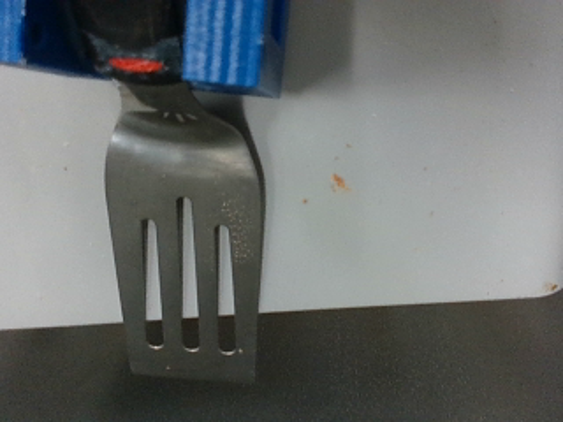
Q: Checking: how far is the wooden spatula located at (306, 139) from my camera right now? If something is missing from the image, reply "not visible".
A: not visible
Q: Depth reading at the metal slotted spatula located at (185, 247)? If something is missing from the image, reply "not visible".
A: About 6.1 inches from the camera.
